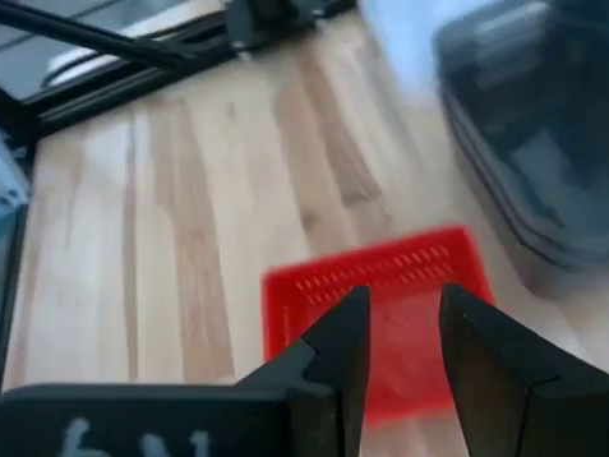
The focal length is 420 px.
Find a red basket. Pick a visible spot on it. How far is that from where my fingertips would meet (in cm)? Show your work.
Where the fingertips would meet: pixel (405, 302), depth: about 10.9 cm
Red basket: pixel (405, 267), depth: about 32.1 cm
Ahead = object depth - fingertip depth = 32.1 - 10.9 = 21.2 cm
Right of the fingertips: about 2.1 cm
Down from the fingertips: about 0.9 cm
Total distance = sqrt(ahead^2 + right^2 + down^2) = sqrt(21.2^2 + 2.1^2 + 0.9^2) = 21.3 cm
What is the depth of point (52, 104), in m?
0.58
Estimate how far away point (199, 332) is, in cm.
37.9
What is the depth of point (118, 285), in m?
0.42
